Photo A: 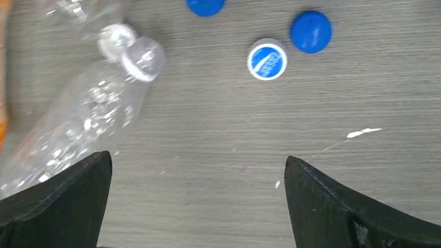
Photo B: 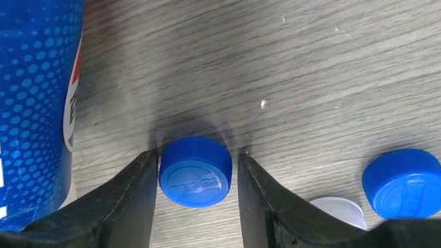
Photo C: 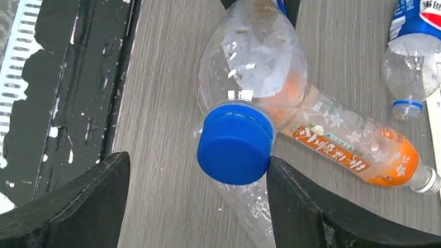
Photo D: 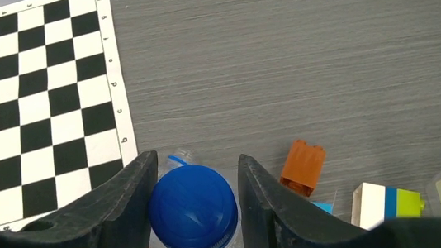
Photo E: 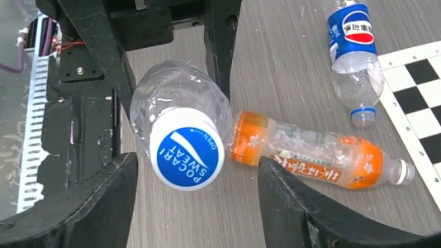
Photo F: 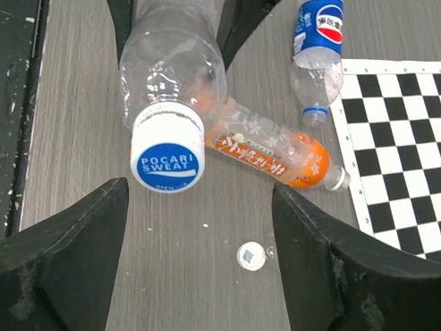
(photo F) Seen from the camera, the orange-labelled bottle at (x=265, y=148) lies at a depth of 41 centimeters.
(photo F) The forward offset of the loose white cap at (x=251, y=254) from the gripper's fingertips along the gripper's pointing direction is 10 centimeters.
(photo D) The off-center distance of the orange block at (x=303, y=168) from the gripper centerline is 9 centimeters right.
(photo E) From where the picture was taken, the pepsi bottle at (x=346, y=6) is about 50 centimeters away.
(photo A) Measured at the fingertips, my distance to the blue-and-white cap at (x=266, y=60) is 15 centimeters.
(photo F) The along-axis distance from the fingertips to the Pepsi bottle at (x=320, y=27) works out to 34 centimeters.
